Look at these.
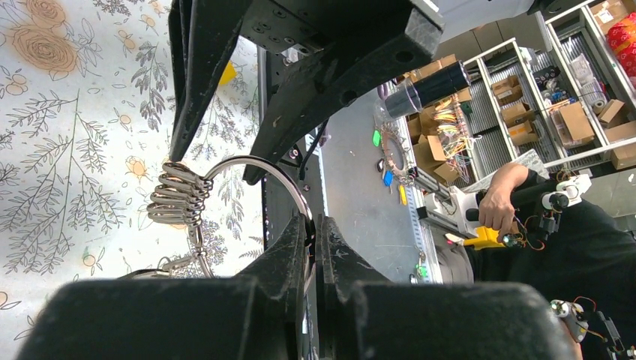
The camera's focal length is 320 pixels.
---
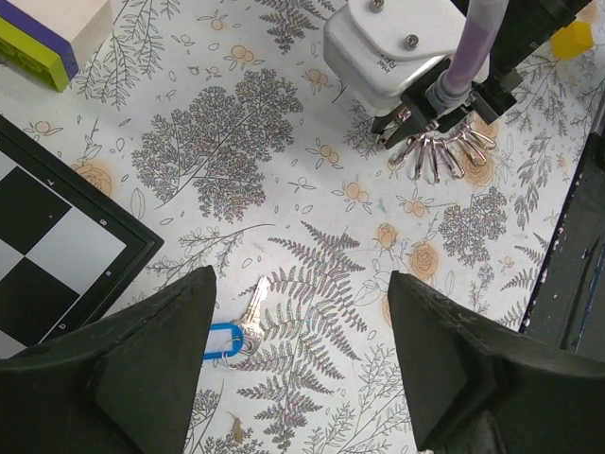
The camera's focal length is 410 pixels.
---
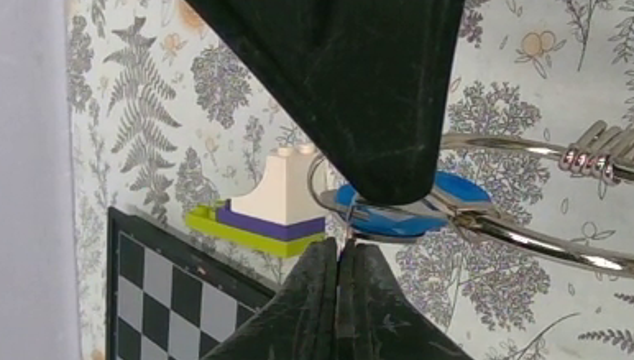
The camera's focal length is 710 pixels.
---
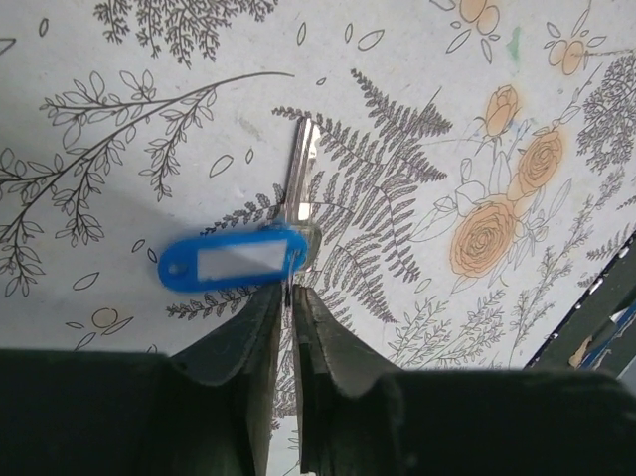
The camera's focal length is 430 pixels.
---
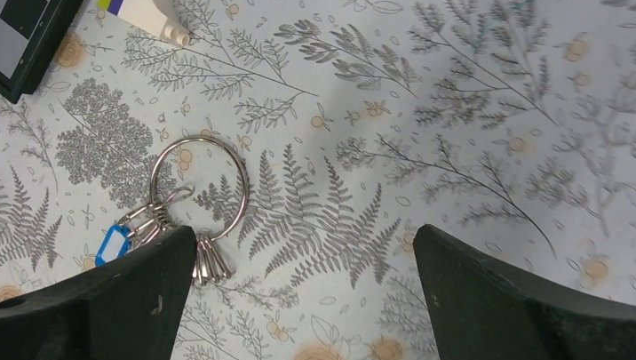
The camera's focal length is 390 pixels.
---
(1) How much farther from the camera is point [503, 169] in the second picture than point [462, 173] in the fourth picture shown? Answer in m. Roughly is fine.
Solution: 0.20 m.
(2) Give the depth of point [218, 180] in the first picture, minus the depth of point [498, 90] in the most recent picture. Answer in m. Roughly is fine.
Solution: 0.11 m.
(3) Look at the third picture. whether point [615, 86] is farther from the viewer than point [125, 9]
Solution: Nope.
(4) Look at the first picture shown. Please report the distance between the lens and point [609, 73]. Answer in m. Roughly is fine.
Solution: 3.14 m.
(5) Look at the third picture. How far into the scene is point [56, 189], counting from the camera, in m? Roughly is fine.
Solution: 0.67 m.
